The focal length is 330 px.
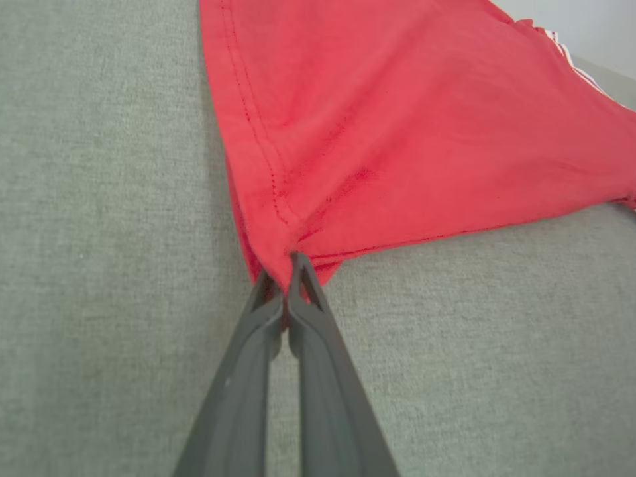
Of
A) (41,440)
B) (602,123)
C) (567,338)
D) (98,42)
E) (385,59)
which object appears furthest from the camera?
(602,123)

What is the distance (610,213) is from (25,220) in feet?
1.031

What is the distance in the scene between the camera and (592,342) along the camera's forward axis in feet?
0.559

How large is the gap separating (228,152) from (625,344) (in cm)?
22.6

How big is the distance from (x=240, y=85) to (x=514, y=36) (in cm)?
27.7

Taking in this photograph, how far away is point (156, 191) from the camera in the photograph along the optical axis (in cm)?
11.5

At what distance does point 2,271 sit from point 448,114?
22.8 centimetres

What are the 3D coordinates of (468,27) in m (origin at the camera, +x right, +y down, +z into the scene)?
(0.121, -0.171, 0.263)

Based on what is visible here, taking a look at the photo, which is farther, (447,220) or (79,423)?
(447,220)

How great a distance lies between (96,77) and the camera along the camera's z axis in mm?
127

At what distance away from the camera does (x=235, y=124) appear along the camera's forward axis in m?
0.140

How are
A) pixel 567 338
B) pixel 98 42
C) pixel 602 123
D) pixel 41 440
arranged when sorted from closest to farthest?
pixel 41 440 < pixel 98 42 < pixel 567 338 < pixel 602 123

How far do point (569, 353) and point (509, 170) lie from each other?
98 mm

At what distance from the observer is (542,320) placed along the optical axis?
16.1cm

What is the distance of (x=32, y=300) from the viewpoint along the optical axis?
89 millimetres

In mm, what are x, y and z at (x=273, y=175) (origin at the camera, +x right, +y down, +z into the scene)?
(-19, -26, 132)

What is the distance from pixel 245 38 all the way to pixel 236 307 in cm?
15.1

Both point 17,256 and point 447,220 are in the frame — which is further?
point 447,220

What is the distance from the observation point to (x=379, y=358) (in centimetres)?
12.5

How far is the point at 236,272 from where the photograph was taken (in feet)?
0.379

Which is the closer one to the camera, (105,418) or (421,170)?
(105,418)

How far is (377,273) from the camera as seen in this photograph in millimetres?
137

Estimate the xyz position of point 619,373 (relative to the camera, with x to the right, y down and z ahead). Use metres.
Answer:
(0.153, 0.069, 0.173)
